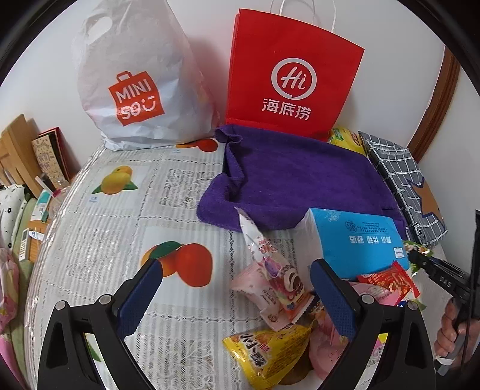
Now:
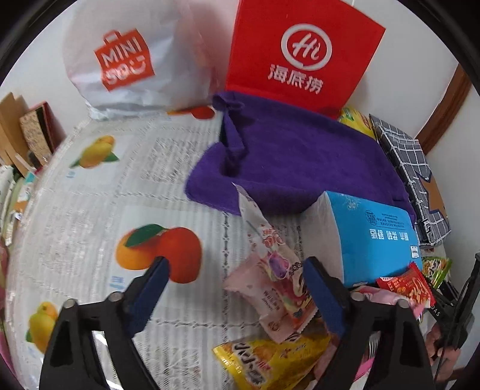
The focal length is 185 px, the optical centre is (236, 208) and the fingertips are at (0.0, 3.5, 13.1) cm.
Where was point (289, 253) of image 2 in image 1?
[280, 258]
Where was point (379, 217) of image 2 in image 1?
[359, 225]
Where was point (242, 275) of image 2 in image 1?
[245, 279]
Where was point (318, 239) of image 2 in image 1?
[306, 247]
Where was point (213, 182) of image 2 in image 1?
[219, 206]
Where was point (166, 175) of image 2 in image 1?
[180, 202]
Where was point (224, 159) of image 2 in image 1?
[228, 187]
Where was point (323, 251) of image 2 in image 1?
[309, 257]
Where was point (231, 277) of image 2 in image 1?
[236, 281]
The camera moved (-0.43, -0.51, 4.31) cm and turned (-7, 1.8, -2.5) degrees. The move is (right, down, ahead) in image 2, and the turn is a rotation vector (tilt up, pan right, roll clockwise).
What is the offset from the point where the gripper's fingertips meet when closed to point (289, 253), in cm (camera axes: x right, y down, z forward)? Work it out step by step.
Match in image 1: (280, 258)
Lens distortion: small
Corrected for the turn = (280, 258) rotated by (7, -1.8, 2.5) degrees = (271, 236)
Parallax in x = 271 - 289 = -18 px
Pixels from centre = 271 - 236 = 35 px
Depth = (focal length · move right - pixels from centre · move ahead) / parallax = (185 · (-0.43) - 35 · 4.31) / (-18) = (-79.55 - 150.85) / (-18) = -230.4 / (-18) = 12.8 cm
Right of the camera ≈ 3.8 cm
Down from the camera ≈ 3.3 cm
Offset = (right, down, depth) - fingertips = (3.8, 3.3, 12.8) - (0.0, 3.5, 13.1) = (3.8, -0.2, -0.3) cm
Between the fingers? maybe
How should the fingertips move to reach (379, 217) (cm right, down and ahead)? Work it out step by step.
Match in image 1: (359, 225)
Lens distortion: too large to triangulate
Depth by eye ≈ 14.1 cm
Right of the camera ≈ 13.9 cm
Down from the camera ≈ 0.9 cm
Offset = (right, down, depth) - fingertips = (13.9, 0.9, 14.1) - (0.0, 3.5, 13.1) = (13.9, -2.6, 1.0) cm
Between the fingers? no
